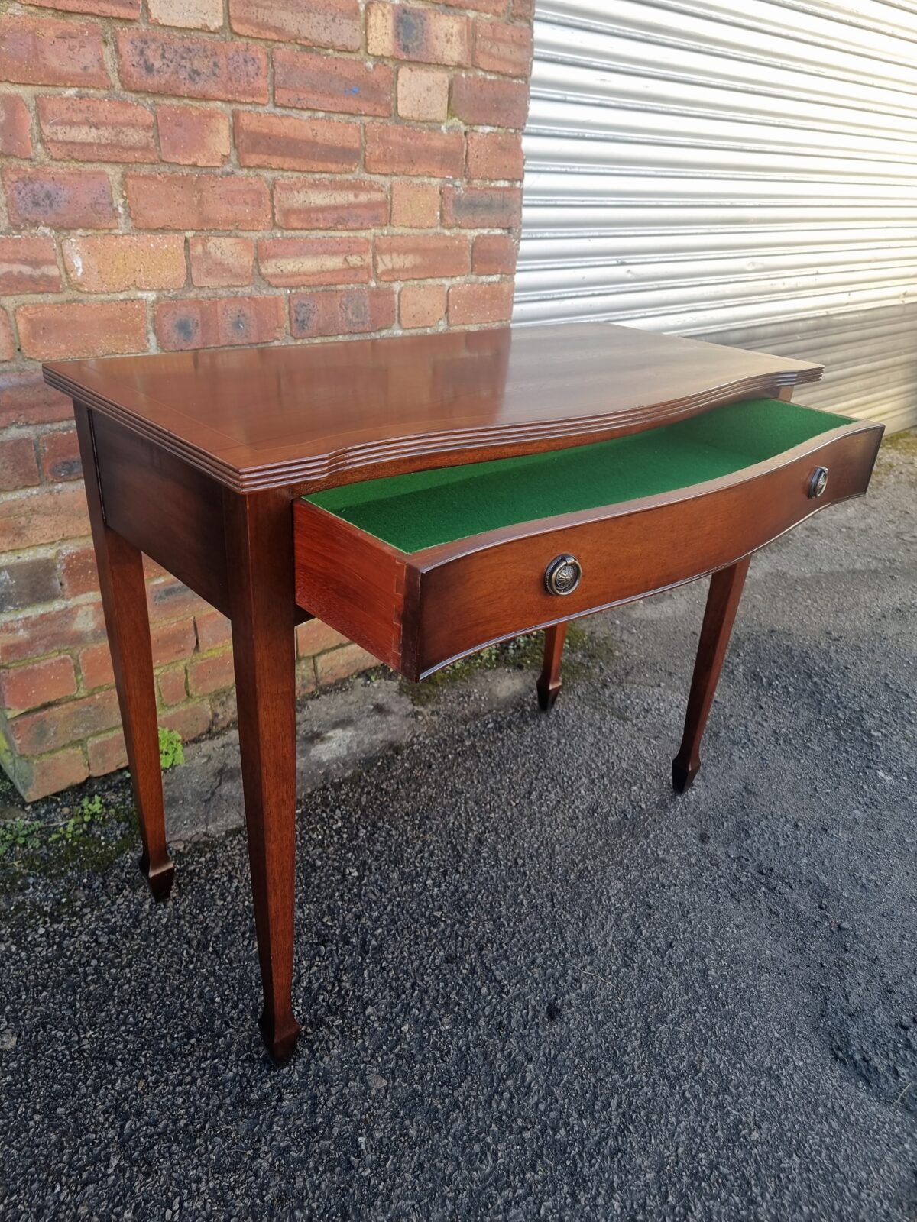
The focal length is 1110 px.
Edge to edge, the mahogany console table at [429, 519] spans 1.02 m.
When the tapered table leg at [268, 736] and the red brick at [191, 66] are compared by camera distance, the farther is the red brick.
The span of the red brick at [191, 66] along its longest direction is 0.23 m.
